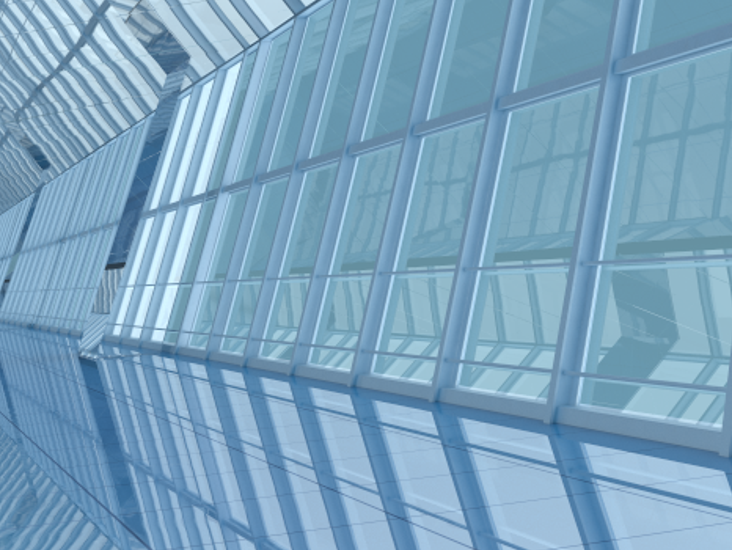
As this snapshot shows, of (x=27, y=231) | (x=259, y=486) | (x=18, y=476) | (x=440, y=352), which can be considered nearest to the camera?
(x=259, y=486)

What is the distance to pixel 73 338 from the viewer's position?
2890 cm

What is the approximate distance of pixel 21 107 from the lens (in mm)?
22654

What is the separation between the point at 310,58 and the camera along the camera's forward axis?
117 feet

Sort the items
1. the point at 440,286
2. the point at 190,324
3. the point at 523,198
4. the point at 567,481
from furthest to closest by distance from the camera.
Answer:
the point at 523,198
the point at 440,286
the point at 190,324
the point at 567,481

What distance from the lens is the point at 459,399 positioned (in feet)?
34.7

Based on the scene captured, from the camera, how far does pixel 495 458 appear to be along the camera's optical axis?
767 centimetres

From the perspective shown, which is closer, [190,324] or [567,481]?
[567,481]

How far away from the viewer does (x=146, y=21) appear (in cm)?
1625

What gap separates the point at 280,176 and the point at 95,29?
3194 mm

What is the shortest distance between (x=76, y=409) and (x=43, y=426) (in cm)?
132

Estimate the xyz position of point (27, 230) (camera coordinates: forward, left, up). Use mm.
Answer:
(39003, 9330, 1330)

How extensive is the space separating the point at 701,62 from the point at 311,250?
1451cm

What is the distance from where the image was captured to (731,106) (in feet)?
130

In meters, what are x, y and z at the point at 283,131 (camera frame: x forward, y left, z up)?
(34.69, 2.12, 3.54)

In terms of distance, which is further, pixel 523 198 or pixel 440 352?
pixel 523 198

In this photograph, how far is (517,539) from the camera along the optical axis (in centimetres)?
548

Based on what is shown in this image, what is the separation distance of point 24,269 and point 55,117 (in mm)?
13952

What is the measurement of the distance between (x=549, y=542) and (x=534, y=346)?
28.2 metres

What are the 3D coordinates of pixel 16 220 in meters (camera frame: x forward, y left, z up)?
(58.68, 14.52, 2.38)

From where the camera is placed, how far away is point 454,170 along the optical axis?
107 feet

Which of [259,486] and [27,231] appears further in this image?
[27,231]

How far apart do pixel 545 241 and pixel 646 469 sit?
1069 inches
